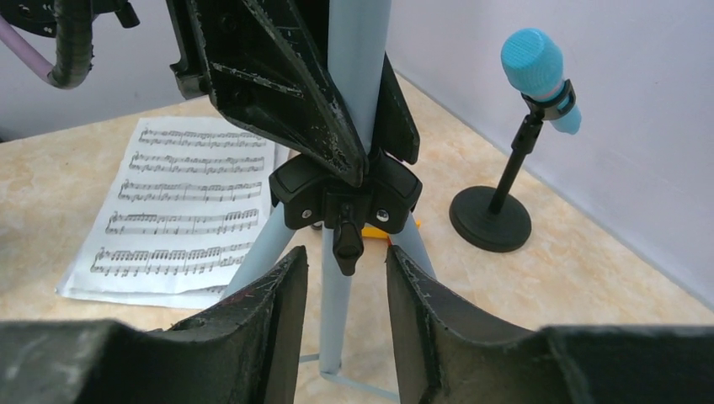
Compared with the left side of the image, does the right side show more or less of the blue microphone at (531,55)?
A) more B) less
=> A)
If the picture were mirrored top-to-bottom, would the sheet music at (182,218) then sit nearer the top edge than the blue microphone at (531,55)?
A) yes B) no
=> A)
Suppose the blue microphone at (531,55) stays put and the sheet music at (182,218) is blown away from it. Would the sheet music at (182,218) drift to the right in the photo?
A) yes B) no
=> B)
From the camera's view, does the sheet music at (182,218) add to the count of things on the gripper's left side?
A) yes B) no
=> A)
